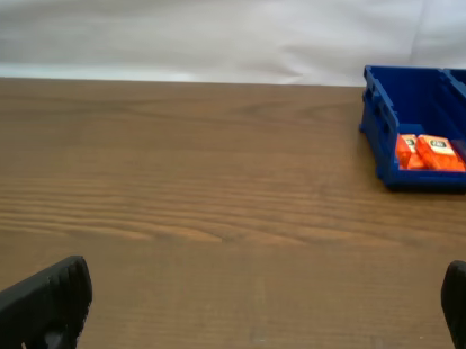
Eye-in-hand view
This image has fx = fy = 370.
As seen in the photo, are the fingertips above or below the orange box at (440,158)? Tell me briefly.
In the photo, the fingertips are below the orange box at (440,158).
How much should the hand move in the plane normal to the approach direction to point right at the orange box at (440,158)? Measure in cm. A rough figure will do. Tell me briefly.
Move 17 centimeters to the right and 10 centimeters down.
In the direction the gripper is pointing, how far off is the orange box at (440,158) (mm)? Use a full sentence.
The orange box at (440,158) lies ahead of the gripper tips, along the gripper axis, by 272 millimeters.
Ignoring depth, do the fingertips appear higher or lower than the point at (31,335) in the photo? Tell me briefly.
The fingertips are higher in the photo.
